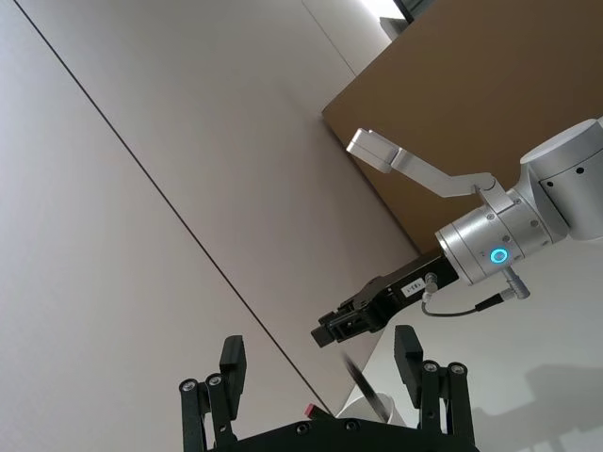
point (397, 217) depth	101.2 cm.
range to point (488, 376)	49.6 cm.
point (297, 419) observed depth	58.5 cm.
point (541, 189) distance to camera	29.7 cm.
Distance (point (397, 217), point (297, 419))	59.9 cm.
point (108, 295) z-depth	49.1 cm.
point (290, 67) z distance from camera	100.5 cm.
